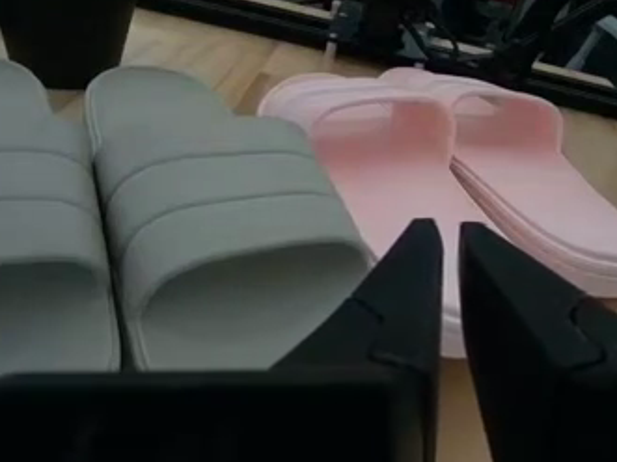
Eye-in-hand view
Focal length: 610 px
- Left or right of the gripper: the grey slides at (73, 200)?
- left
- If the end effector travels 6.4 cm straight along where it's pointed, does it stop short of the grey slides at (73, 200)?
- yes
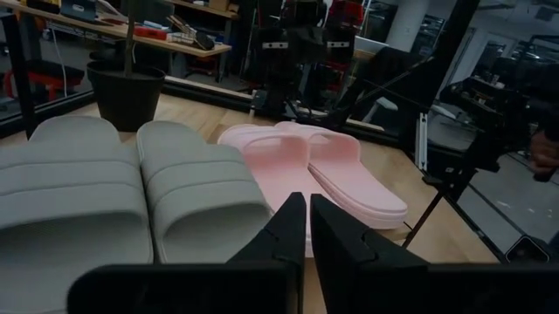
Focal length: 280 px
- Left or right of the gripper: the grey slides at (131, 192)?
- left
- If the end effector travels 4.5 cm straight along where it's pointed, does it stop short of the grey slides at (131, 192)?
- yes
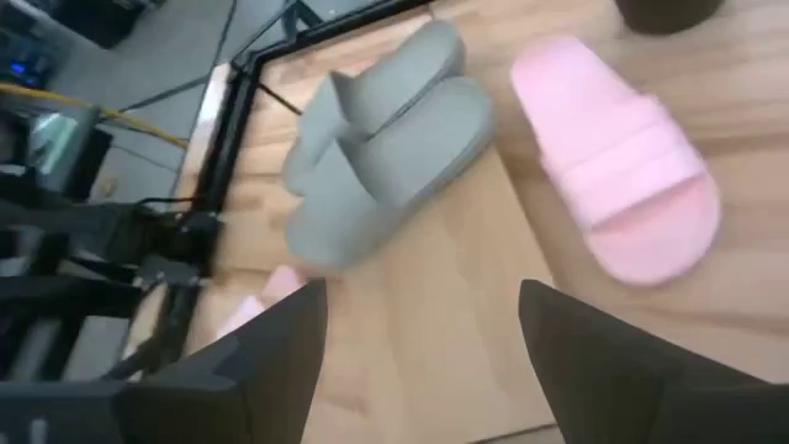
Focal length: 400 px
- Left or right of the gripper: the pink slide?
- right
- If the end effector travels 10 cm straight along where it's pointed, does it stop short of the pink slide?
- yes
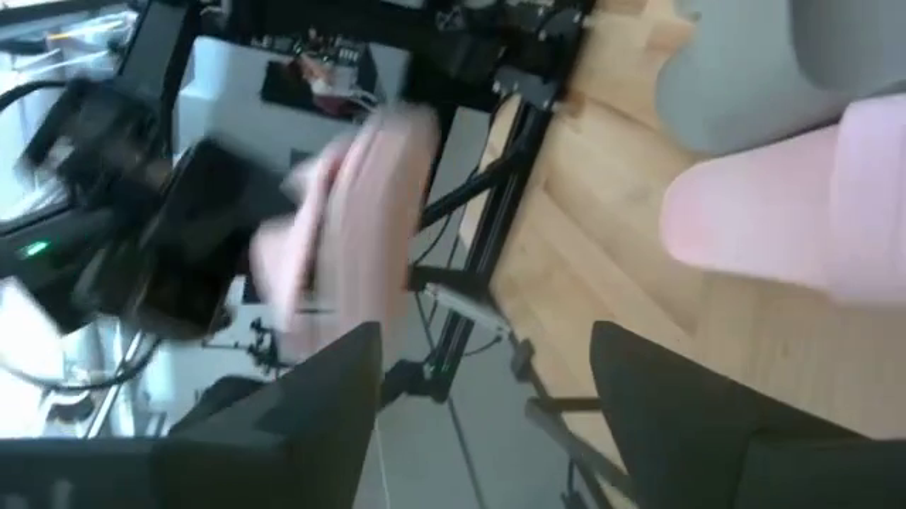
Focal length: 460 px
- Left or right of the gripper: the resting pink slide at (793, 198)?
- right
- If the end effector travels 8 cm straight along where it's pointed, does it stop short of the resting pink slide at (793, 198)?
- yes
